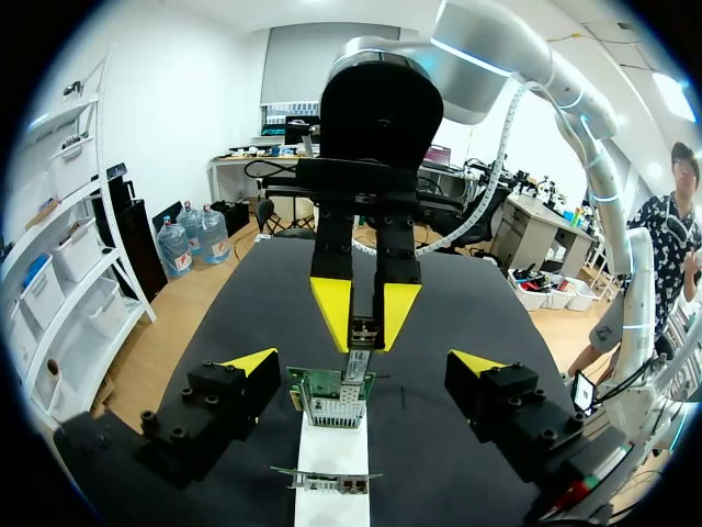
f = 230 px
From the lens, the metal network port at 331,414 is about 19 centimeters away.
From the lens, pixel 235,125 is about 218 centimeters away.
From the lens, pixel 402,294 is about 14 centimeters away.
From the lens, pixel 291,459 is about 19 centimeters away.
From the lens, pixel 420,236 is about 241 centimeters away.
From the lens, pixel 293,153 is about 220 centimeters away.
